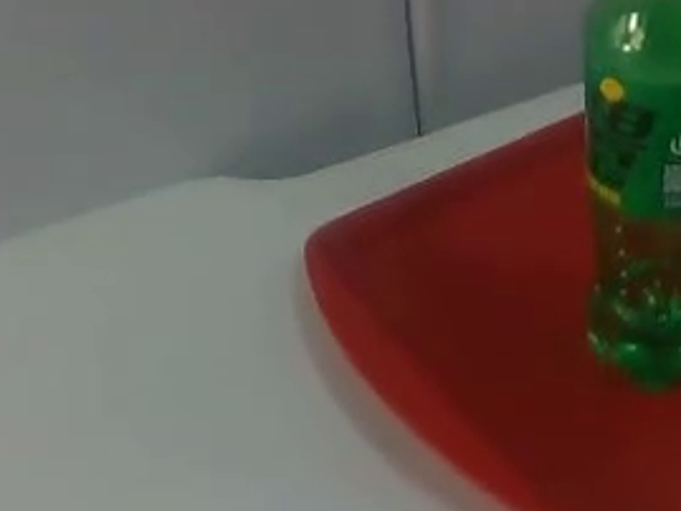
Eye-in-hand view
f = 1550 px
the spot at pixel [462, 357] camera range - 0.69 meters.
the spot at pixel [241, 158]-the spot at pixel [641, 449] closer to camera - The spot at pixel [641, 449].
depth reading for the spot at pixel [464, 256] - 0.75 meters.
the spot at pixel [512, 196] z-depth - 0.78 meters.
the spot at pixel [155, 294] z distance from camera - 0.76 meters.
